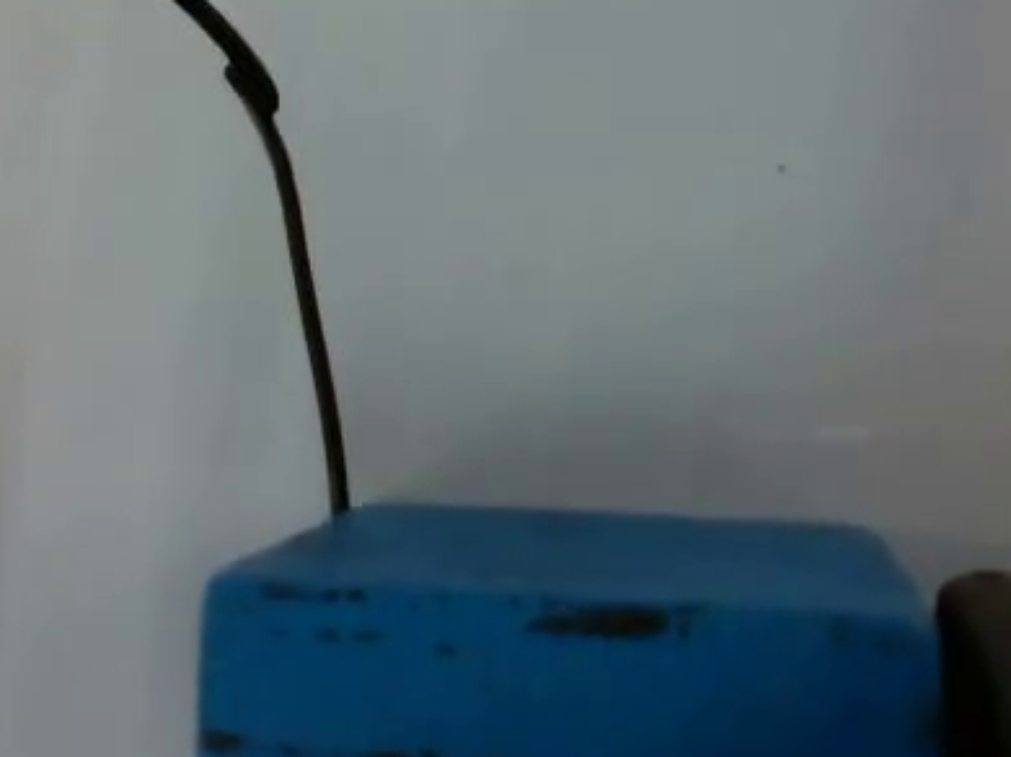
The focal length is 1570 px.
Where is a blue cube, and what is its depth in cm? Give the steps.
Location: (435, 670)
Edge pixels: (202, 671), (937, 671)
Span in the image = 937 - 202 = 735 px
Physical span ~ 5.3 cm
Distance from the camera = focal length * physical span / span in the image = 1570 * 5.3 / 735 = 11.3 cm
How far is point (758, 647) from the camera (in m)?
0.11
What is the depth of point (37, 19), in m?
0.19
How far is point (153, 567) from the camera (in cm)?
17.6
